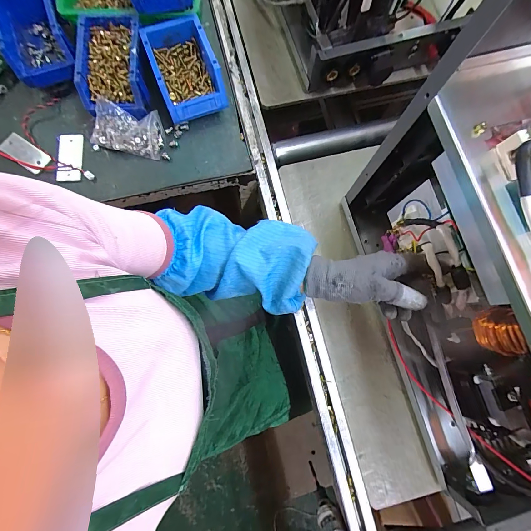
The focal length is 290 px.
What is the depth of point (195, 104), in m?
0.493
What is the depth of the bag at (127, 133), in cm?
52.0
